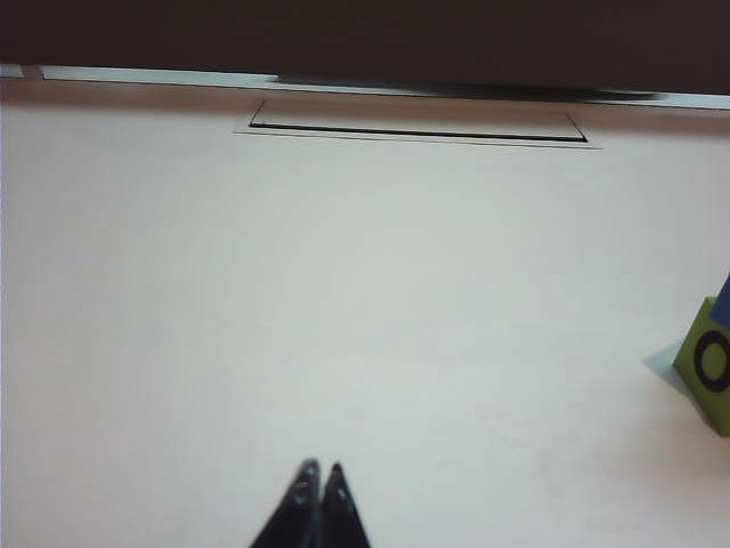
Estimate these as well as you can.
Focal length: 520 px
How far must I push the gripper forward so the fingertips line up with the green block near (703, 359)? 15.4 cm
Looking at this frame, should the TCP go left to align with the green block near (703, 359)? nope
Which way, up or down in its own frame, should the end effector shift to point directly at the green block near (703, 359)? down
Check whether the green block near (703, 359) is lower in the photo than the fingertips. nope
